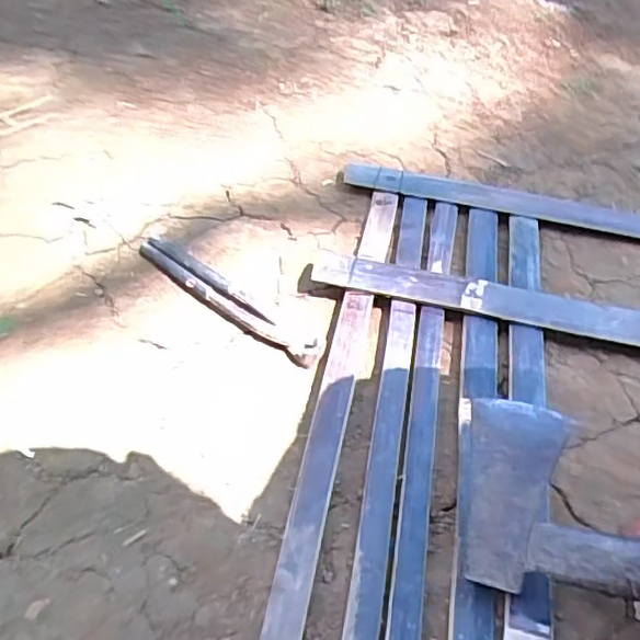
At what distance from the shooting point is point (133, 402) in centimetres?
55.6

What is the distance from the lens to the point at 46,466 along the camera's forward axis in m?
0.507

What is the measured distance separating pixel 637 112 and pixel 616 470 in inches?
22.98

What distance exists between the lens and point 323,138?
0.824 metres

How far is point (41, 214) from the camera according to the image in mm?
702

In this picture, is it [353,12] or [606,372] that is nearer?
[606,372]

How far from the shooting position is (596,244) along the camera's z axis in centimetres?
72.5

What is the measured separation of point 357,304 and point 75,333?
0.259 metres

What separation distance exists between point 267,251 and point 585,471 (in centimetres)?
36.4

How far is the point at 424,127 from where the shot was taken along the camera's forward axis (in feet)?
2.786

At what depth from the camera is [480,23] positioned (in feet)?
3.494

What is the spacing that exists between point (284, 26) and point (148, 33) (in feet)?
0.678

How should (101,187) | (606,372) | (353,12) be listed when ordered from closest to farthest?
(606,372) < (101,187) < (353,12)

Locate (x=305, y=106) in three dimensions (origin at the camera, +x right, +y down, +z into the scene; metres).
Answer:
(-0.020, -0.281, 0.878)

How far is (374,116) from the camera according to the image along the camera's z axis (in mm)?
855

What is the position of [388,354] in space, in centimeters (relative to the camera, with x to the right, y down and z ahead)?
(6.1, 3.1, 59.0)

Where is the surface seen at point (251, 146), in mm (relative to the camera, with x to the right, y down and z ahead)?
(-82, -209, 800)

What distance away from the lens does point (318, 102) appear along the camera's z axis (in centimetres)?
88.5

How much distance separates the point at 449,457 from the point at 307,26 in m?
0.727

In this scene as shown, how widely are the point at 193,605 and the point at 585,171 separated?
67.3 cm

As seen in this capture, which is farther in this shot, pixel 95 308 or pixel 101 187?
pixel 101 187

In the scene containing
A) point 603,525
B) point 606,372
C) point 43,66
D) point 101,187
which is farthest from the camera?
point 43,66

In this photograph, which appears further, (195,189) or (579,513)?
(195,189)
